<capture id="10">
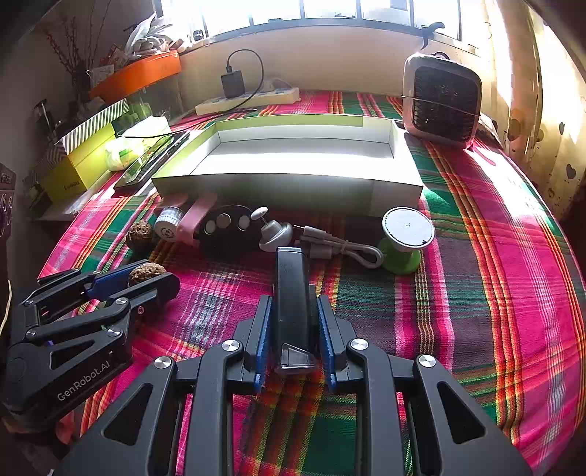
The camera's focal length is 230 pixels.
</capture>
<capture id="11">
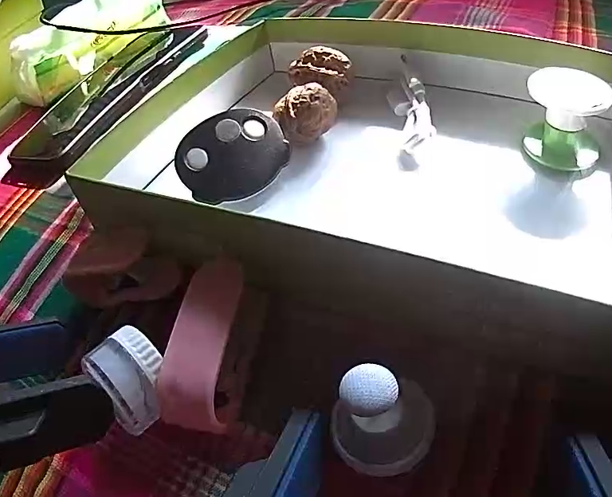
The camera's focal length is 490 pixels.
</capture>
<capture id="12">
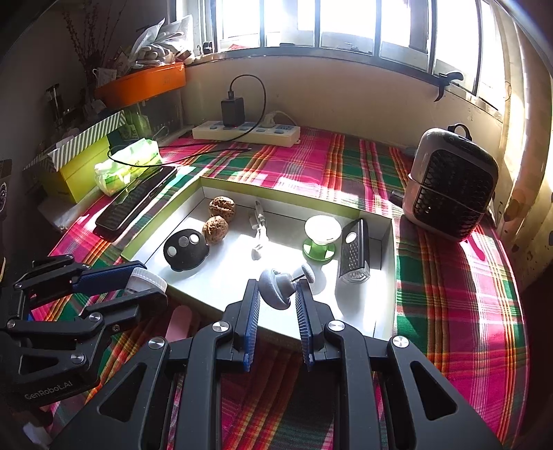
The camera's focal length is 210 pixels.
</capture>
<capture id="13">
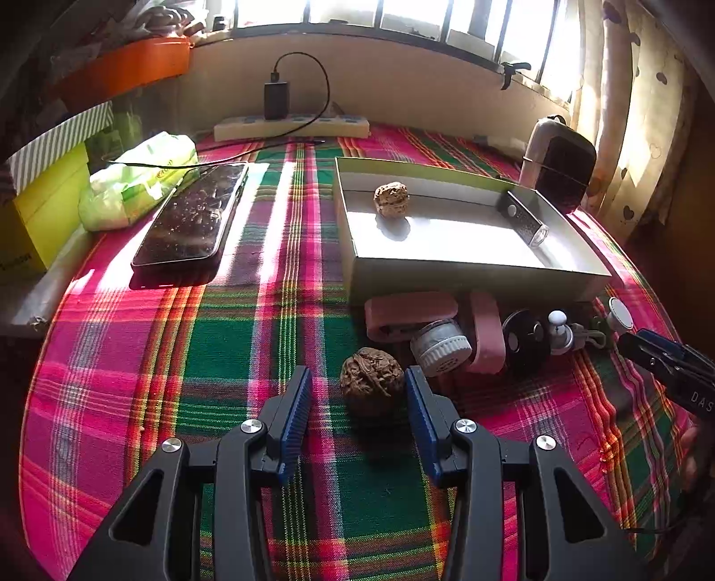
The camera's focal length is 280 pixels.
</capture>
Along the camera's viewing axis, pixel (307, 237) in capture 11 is 5.0 inches out.
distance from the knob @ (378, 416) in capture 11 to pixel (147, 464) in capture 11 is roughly 2.9 inches
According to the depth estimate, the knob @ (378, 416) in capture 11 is 4.1 inches from the camera.
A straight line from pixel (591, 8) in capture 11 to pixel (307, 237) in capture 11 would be 13.6 inches long.
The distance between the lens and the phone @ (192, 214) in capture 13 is 7.4 inches.
